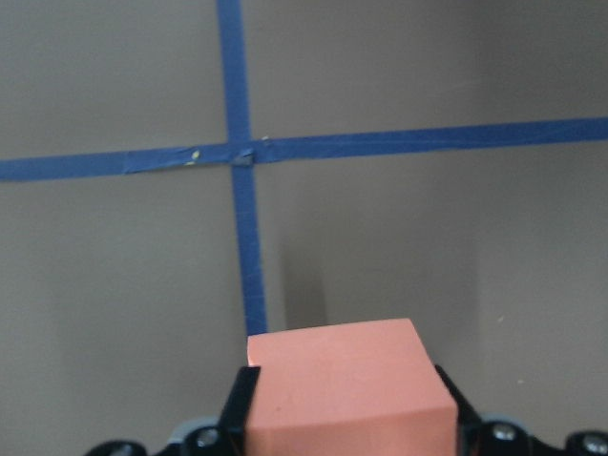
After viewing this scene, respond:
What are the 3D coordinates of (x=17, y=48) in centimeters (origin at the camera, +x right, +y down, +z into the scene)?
(-12.2, -7.7, 18.9)

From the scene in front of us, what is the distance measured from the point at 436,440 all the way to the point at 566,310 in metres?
0.121

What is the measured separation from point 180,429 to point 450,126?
0.613ft

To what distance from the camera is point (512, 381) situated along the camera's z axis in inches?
8.32

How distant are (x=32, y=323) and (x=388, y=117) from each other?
188 millimetres

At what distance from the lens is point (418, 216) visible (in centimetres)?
20.0

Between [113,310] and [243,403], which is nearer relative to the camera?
[243,403]

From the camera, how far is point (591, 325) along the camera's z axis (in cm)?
20.8

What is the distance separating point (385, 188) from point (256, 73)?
75 millimetres

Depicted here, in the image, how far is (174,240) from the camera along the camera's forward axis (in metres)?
0.201

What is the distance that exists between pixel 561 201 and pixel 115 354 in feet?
0.712

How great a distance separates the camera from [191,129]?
0.194 meters

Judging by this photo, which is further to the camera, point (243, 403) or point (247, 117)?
point (247, 117)

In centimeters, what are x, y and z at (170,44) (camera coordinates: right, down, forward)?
(-5.7, -7.8, 18.9)

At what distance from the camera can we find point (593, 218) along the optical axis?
0.661 feet

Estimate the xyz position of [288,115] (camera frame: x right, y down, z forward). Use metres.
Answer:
(-0.007, -0.049, 0.194)

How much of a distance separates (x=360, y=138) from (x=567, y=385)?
0.155 m

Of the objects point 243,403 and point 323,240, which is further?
point 323,240

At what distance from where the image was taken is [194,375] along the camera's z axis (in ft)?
0.686

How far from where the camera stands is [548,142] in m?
0.196

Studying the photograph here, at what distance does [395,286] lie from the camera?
0.671 feet
